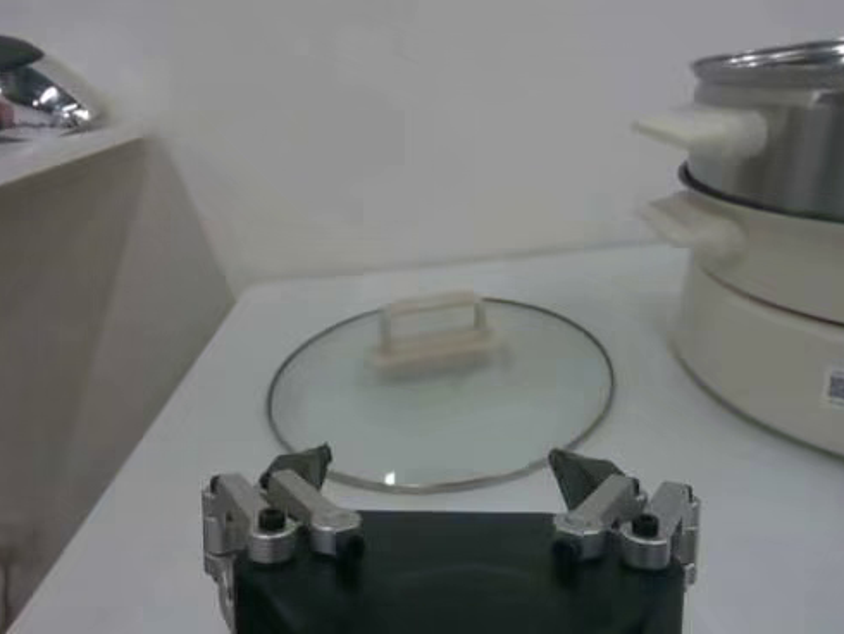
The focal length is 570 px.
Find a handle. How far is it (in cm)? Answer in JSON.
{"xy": [719, 133], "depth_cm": 30.8}
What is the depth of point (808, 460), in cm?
33.8
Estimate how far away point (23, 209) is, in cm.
66.7
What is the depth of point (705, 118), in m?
0.322
